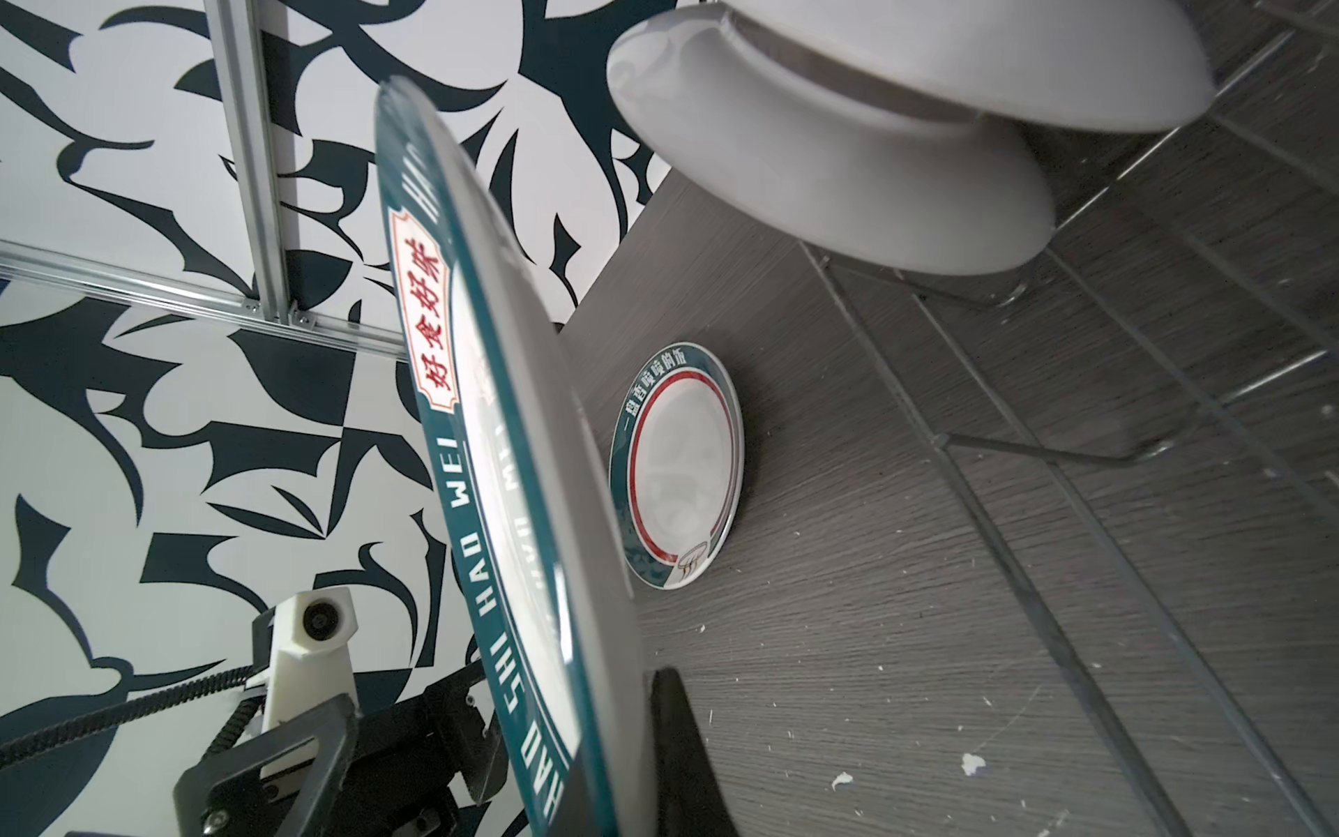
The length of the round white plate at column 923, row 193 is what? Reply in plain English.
I'd put the round white plate at column 923, row 193 at 17.9 centimetres.
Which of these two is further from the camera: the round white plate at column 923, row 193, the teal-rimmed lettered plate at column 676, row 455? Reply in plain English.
The teal-rimmed lettered plate is further.
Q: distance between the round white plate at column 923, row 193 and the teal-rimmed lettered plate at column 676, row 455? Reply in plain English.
Just about 30.0 centimetres.
